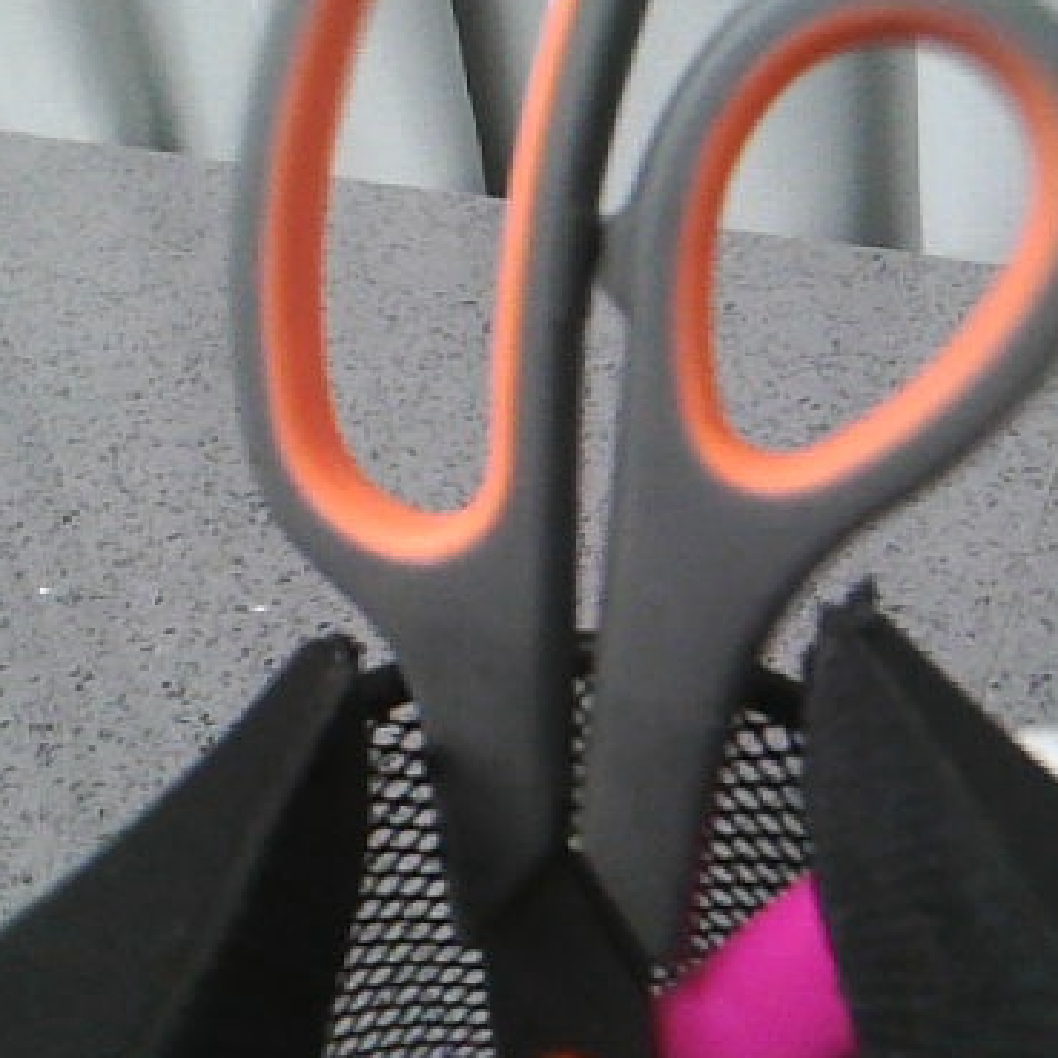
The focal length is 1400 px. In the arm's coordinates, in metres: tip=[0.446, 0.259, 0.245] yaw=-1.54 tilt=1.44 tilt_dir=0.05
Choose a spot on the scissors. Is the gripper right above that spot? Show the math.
Scissors: pixel (721, 520)
Going straight down, the gripper lands at: (604, 727)
Gap right in the picture ≈ 0.012 m
Gap up in the picture ≈ -0.003 m
Picture right, in the arm's axes = (cos(yaw), sin(yaw)) = (cos(-1.54), sin(-1.54)) = (0.031, -1.000)
Picture up, in the arm's axes = (-sin(yaw), cos(yaw)) = (1.000, 0.031)
Move = gap right × picture right + gap up × picture up = 0.012 × (0.031, -1.000) + (-0.003) × (1.000, 0.031) = (-0.003, -0.012) m
New position = tip + move = (0.446, 0.259) + (-0.003, -0.012) = (0.443, 0.247) m
Distance to move = √((-0.003)² + (-0.012)²) = 0.012 m
Lined up (within 0.02 m)? 0.012 < 0.02, so yes
